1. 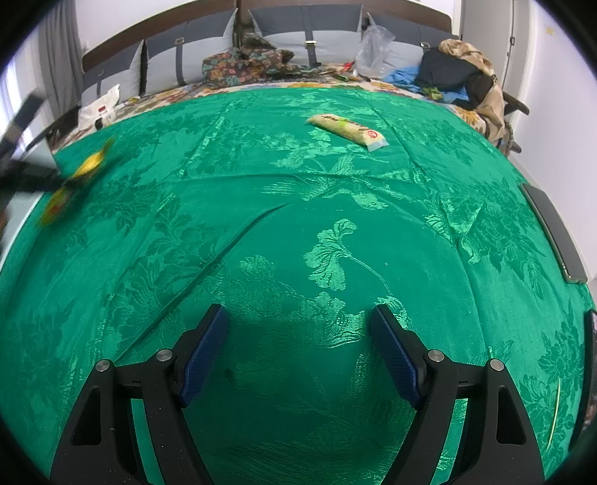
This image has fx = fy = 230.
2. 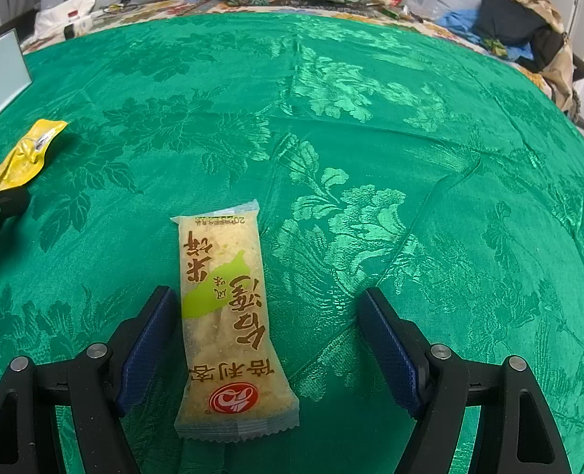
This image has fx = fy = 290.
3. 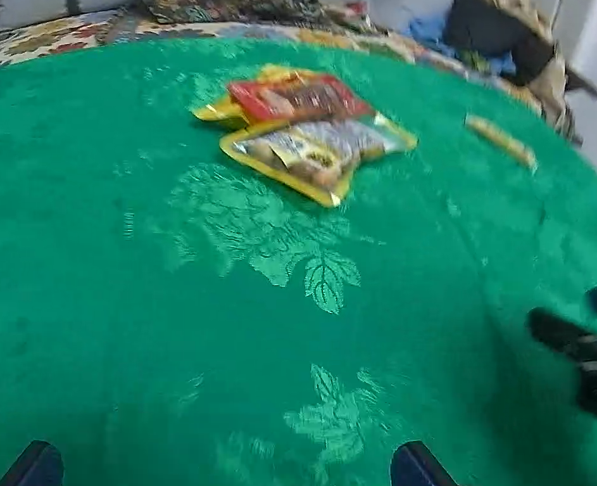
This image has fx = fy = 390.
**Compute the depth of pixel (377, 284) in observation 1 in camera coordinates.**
Around 0.132 m.

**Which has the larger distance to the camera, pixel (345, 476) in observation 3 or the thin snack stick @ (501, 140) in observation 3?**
The thin snack stick @ (501, 140) in observation 3.

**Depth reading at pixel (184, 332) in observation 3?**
Around 0.178 m.

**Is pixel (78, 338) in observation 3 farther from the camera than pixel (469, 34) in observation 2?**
Nope.

